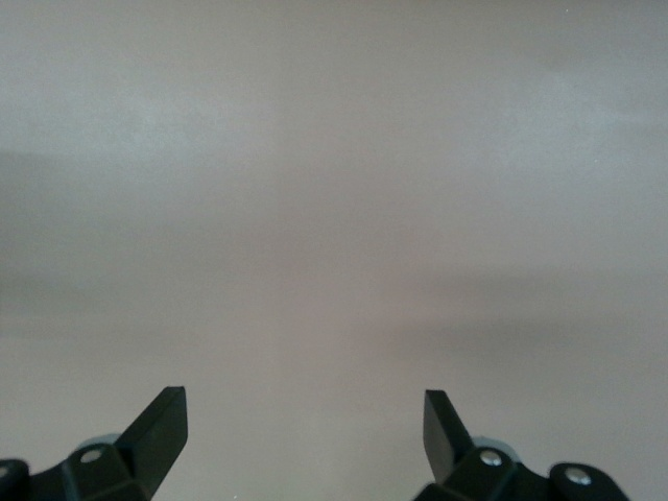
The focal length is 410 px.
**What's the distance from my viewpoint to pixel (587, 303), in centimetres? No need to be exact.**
56 cm.

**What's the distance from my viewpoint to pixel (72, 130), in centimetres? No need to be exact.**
51 cm.

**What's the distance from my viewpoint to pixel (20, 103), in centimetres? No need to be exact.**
50 cm.

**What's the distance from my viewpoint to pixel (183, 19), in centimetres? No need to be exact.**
49 cm.

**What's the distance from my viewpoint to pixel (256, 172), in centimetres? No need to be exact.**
52 cm.

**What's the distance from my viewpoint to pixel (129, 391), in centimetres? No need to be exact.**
57 cm.

